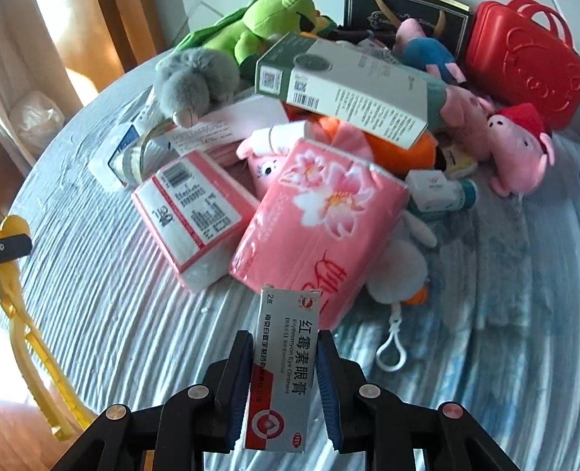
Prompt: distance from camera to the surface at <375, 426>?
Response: 6cm

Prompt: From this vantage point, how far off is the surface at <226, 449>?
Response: 6cm

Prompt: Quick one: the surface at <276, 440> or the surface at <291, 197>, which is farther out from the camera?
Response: the surface at <291, 197>

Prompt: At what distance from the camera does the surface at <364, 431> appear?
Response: 6cm

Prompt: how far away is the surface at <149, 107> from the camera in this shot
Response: 32cm

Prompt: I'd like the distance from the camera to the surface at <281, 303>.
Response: 11cm

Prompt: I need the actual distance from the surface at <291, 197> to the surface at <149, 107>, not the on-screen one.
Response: 28cm

